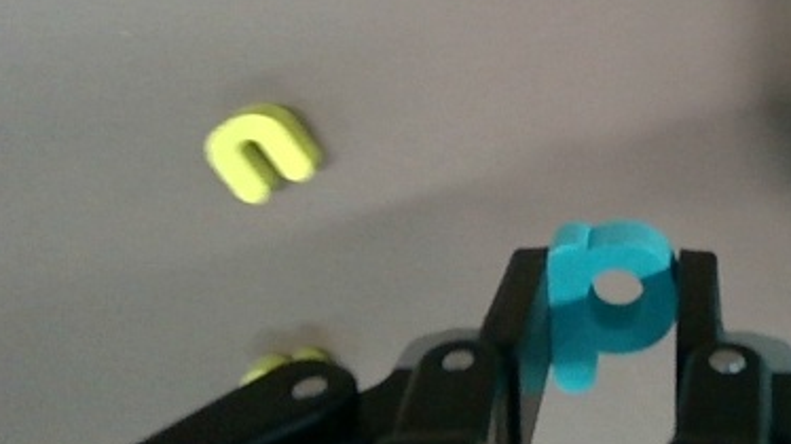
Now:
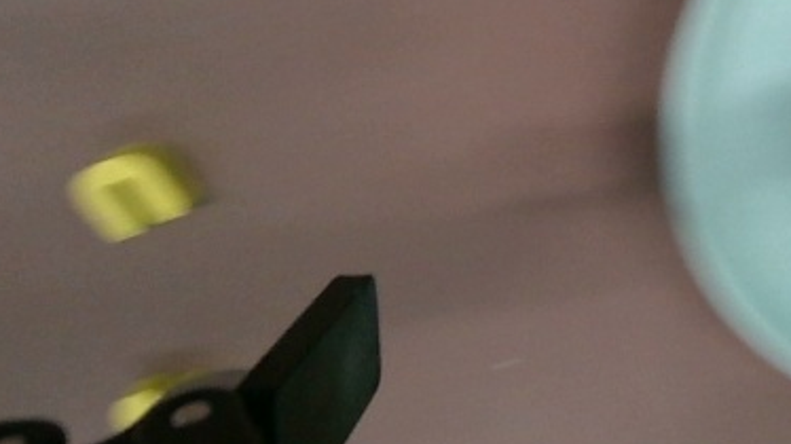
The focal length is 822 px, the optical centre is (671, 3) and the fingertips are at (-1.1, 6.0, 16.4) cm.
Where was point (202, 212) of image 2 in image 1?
[329, 171]
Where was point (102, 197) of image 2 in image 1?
[235, 156]
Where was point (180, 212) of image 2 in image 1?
[308, 171]
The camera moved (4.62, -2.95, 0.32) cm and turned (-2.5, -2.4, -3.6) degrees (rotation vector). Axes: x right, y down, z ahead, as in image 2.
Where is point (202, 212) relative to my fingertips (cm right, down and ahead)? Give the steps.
Match in image 1: (329, 171)
Lens distortion: small
Corrected for the turn = (329, 171) rotated by (2.5, 2.4, 3.6) degrees = (363, 111)
Parallax in x = 363 - 202 = 161 px
Pixels from centre = 363 - 671 = -308 px
Depth = (focal length * move right - pixels from centre * move ahead) / parallax = (822 * 4.62 - (-308) * 0.32) / 161 = (3797.64 - (-98.56)) / 161 = 3896.2 / 161 = 24.2 cm
Right of the camera: about -14.0 cm
Down from the camera: about 6.2 cm
Offset = (right, down, depth) - fingertips = (-14.0, 6.2, 24.2) - (-1.1, 6.0, 16.4) = (-12.9, 0.2, 7.8) cm
If I closed now, would that point be between the fingertips? no
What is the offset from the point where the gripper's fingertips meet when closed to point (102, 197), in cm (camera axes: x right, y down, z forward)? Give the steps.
Match in image 1: (235, 156)
Lens distortion: small
Corrected for the turn = (235, 156) rotated by (2.5, 2.4, 3.6) degrees = (273, 91)
Parallax in x = 273 - 102 = 171 px
Pixels from centre = 273 - 671 = -398 px
Depth = (focal length * move right - pixels from centre * move ahead) / parallax = (822 * 4.62 - (-398) * 0.32) / 171 = (3797.64 - (-127.36)) / 171 = 3925 / 171 = 23.0 cm
Right of the camera: about -16.1 cm
Down from the camera: about 5.5 cm
Offset = (right, down, depth) - fingertips = (-16.1, 5.5, 23.0) - (-1.1, 6.0, 16.4) = (-15.0, -0.5, 6.6) cm
If I closed now, would that point be between the fingertips? no
